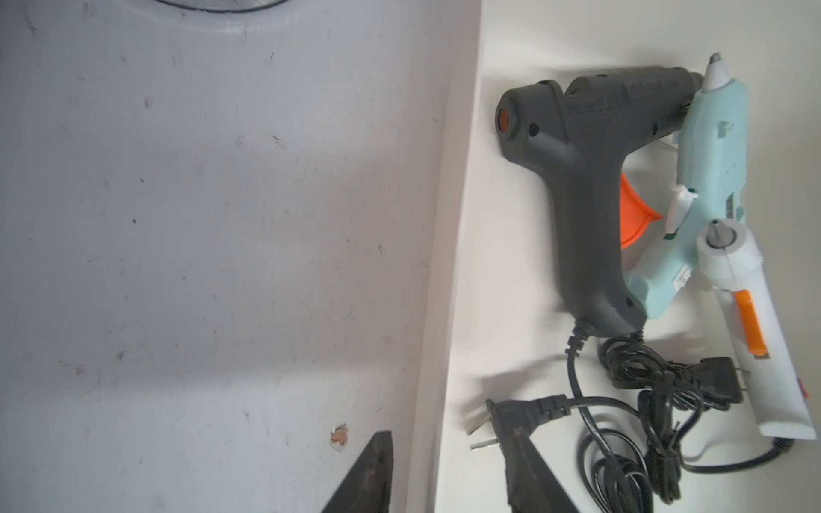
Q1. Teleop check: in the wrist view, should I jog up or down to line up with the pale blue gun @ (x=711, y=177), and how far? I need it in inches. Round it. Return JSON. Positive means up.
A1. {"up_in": 2}

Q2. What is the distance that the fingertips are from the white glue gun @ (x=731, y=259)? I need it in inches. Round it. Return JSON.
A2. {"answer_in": 7}

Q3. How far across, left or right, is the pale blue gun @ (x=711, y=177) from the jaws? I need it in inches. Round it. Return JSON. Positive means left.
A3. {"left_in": -6}

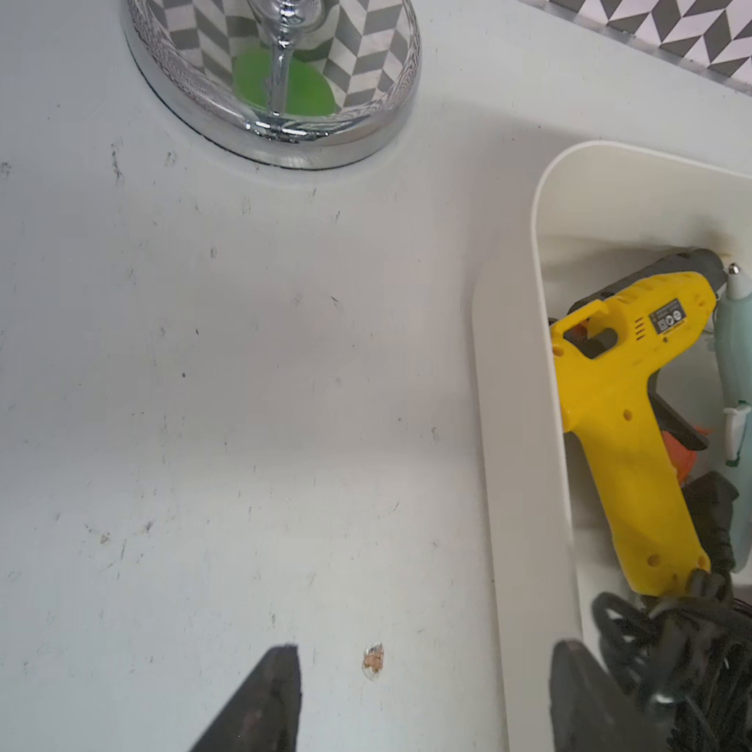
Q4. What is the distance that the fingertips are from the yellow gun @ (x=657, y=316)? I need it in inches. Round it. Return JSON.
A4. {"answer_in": 8}

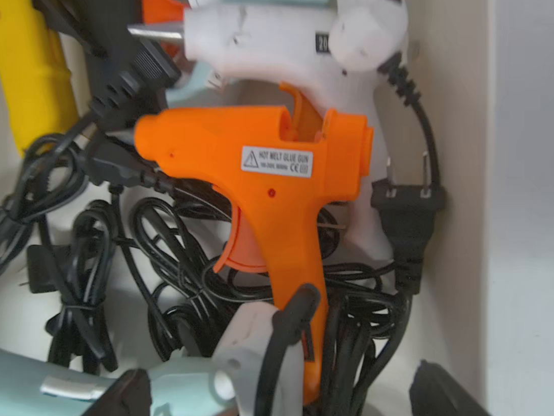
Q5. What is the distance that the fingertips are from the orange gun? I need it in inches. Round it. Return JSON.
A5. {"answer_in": 3}

